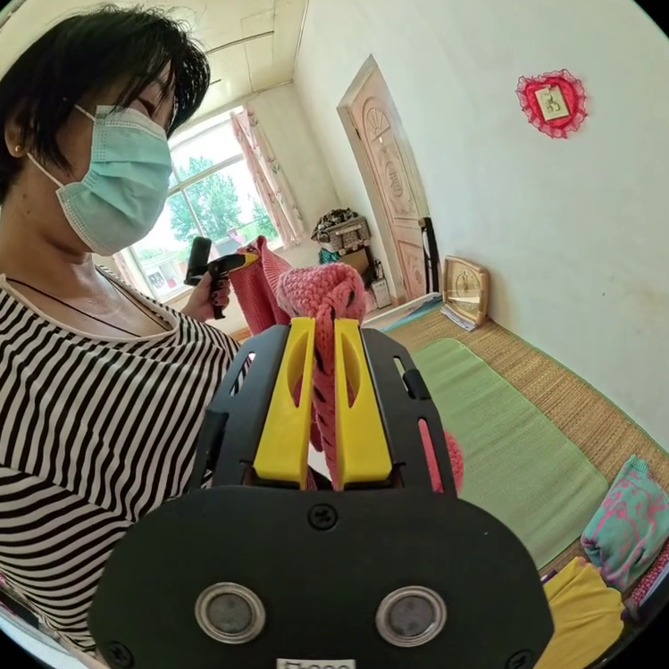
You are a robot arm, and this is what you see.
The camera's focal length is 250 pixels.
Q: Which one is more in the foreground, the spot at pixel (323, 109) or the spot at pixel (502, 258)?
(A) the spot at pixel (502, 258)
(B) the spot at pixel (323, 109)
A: A
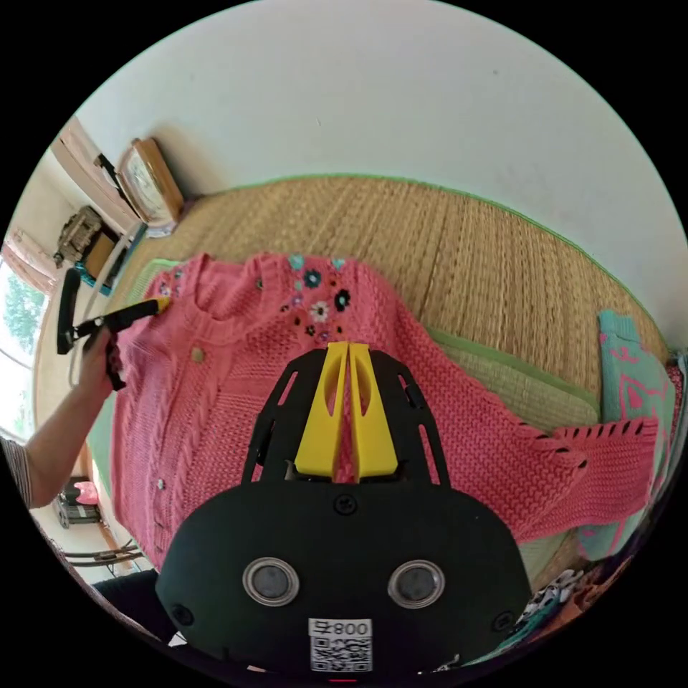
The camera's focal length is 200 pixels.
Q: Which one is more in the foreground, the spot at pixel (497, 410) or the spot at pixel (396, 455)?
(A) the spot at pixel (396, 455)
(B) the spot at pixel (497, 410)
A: A
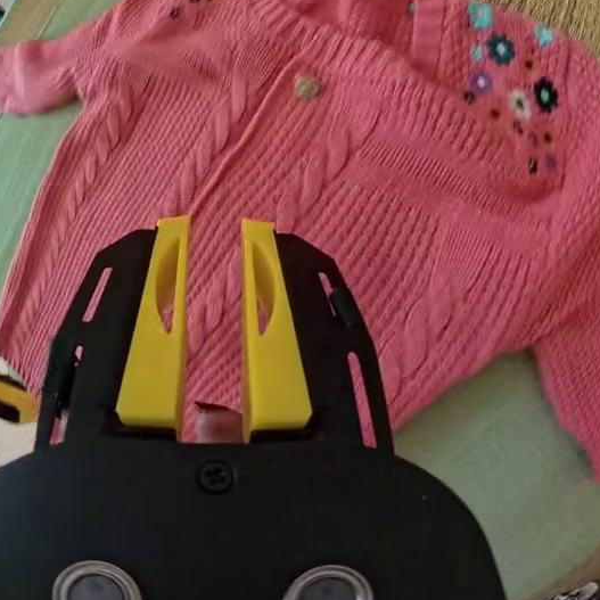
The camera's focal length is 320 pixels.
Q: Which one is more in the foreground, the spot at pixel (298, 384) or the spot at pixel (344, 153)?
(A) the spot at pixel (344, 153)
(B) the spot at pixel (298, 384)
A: B
